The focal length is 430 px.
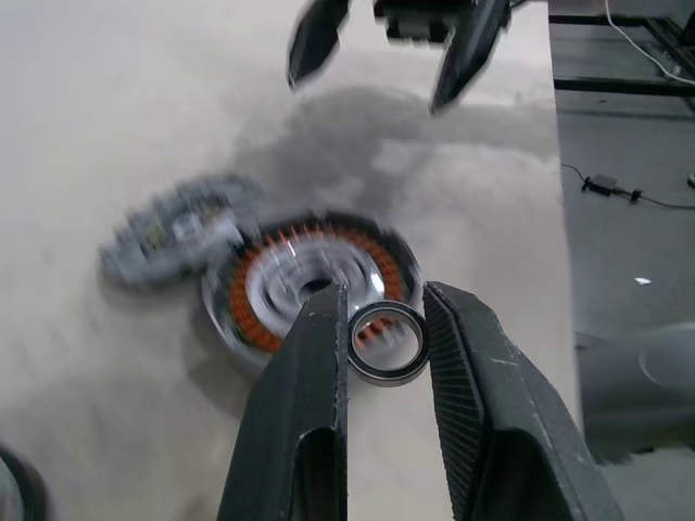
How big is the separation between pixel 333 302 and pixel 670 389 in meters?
0.356

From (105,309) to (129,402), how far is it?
56 mm

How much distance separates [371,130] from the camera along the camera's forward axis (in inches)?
12.52

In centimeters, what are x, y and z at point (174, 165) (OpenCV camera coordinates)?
(-12.0, -6.8, 29.1)

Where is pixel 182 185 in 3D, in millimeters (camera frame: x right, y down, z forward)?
(-106, -50, 271)

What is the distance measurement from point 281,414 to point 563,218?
236mm

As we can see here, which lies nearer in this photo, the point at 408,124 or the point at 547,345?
the point at 547,345

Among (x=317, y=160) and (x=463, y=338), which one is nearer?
(x=463, y=338)

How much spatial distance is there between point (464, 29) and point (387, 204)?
0.103 metres

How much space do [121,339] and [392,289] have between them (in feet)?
0.414

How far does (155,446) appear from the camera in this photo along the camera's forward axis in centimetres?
16.0

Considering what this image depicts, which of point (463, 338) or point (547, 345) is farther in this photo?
point (547, 345)

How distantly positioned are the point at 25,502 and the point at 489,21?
0.264 meters

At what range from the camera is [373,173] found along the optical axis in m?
0.281

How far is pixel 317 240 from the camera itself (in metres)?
0.204

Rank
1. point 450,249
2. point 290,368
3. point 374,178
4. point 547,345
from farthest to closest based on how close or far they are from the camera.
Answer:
point 374,178
point 450,249
point 547,345
point 290,368

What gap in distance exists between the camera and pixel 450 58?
185 millimetres

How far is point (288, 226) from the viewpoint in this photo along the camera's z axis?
21.3cm

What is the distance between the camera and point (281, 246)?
20.1 cm

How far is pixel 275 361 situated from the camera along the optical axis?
0.072 m

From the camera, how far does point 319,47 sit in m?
0.229

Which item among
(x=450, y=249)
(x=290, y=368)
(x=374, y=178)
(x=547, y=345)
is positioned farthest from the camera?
(x=374, y=178)

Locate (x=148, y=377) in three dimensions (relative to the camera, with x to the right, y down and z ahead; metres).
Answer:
(-0.086, 0.049, 0.180)
